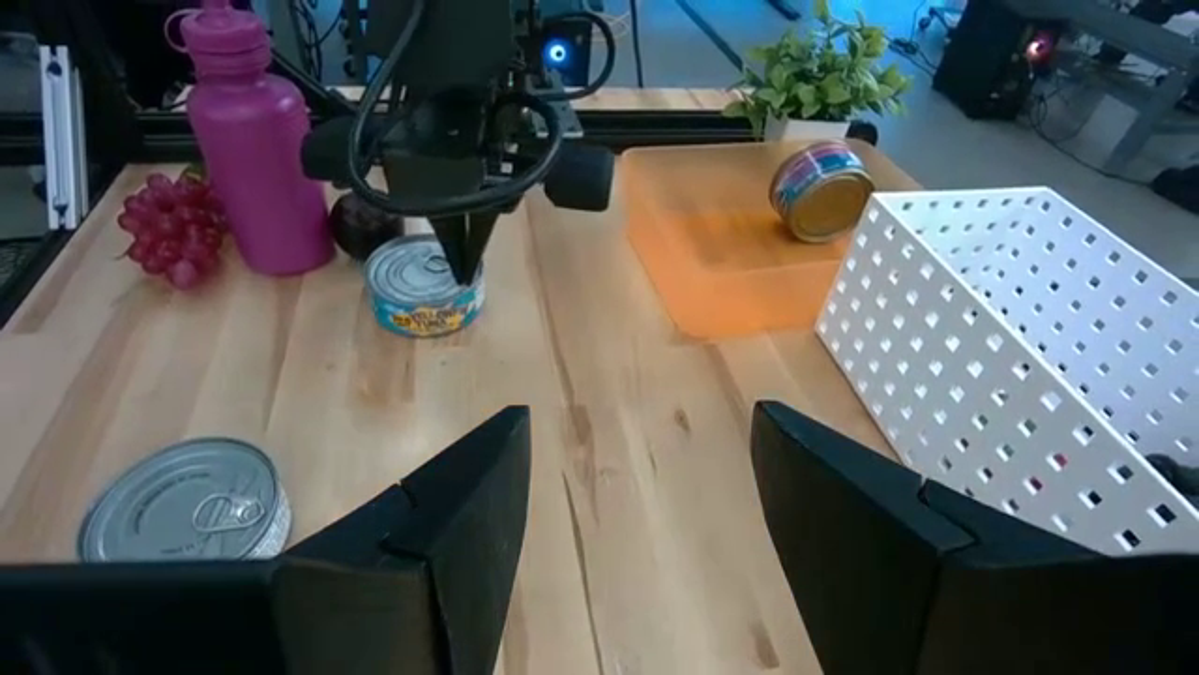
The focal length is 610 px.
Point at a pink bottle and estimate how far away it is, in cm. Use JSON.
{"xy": [248, 113], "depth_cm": 39.2}
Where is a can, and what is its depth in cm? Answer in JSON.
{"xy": [193, 507], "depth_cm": 29.8}
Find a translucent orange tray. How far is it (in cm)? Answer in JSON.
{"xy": [742, 280], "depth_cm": 42.6}
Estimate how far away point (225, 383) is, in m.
0.392
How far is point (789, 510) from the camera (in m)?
0.090
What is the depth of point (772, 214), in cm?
59.9
